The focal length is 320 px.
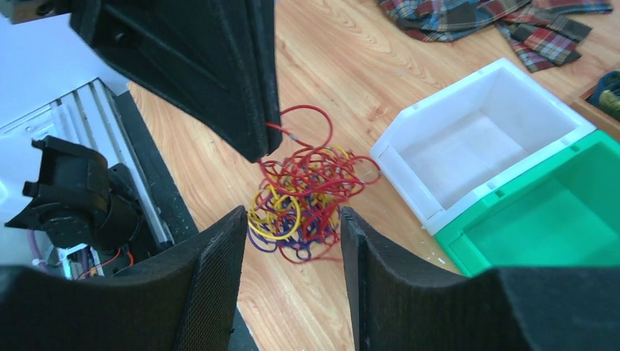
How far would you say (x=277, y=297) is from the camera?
345 millimetres

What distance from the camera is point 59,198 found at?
10.73 inches

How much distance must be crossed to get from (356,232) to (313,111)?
0.367 meters

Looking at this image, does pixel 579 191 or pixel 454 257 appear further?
pixel 579 191

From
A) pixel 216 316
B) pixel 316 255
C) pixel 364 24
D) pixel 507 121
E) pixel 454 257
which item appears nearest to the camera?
pixel 216 316

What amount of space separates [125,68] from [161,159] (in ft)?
1.226

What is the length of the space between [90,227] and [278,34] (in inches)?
16.22

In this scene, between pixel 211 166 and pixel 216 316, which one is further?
pixel 211 166

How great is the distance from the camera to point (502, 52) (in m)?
0.460

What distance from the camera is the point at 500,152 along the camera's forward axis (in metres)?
0.386

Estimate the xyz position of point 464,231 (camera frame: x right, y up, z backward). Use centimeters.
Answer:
(15.8, -5.8, -31.3)

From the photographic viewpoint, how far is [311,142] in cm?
43.2

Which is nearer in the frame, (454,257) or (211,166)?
(454,257)

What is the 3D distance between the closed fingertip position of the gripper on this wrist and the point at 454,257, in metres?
0.226

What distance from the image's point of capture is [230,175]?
16.75 inches

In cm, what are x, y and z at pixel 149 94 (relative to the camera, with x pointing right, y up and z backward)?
(-26.2, 13.1, -52.0)

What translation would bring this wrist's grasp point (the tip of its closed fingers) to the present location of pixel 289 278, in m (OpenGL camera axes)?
(-0.013, -0.098, -0.204)

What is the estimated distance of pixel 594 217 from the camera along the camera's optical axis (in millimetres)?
335

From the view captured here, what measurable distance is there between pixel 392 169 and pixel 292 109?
17.8 cm

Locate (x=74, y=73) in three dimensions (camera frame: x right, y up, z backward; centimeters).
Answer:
(-39.7, 17.1, -53.2)

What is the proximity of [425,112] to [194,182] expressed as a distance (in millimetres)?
306

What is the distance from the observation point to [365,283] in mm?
84

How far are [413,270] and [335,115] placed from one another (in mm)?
387

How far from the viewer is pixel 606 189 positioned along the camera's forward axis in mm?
310

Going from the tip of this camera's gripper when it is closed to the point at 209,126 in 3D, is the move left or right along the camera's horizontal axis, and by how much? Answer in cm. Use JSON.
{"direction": "left", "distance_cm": 3.8}

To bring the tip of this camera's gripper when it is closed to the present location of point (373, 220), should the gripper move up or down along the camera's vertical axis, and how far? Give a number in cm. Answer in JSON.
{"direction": "down", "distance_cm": 3.5}

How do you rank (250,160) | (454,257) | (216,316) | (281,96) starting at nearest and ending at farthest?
(216,316) < (250,160) < (454,257) < (281,96)
